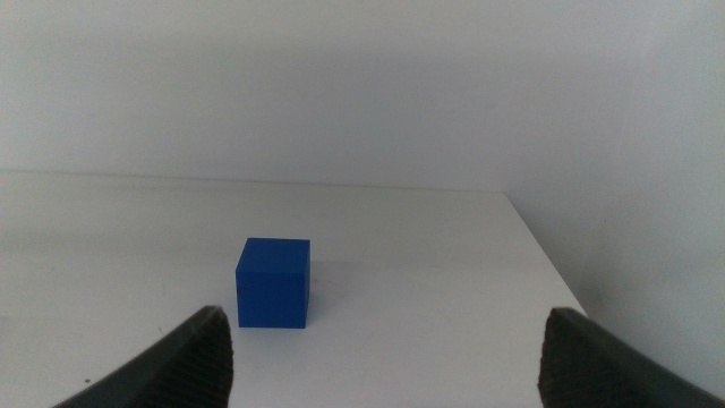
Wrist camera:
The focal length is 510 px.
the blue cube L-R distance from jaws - 7.1 cm to the left
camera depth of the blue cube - 37.6 cm
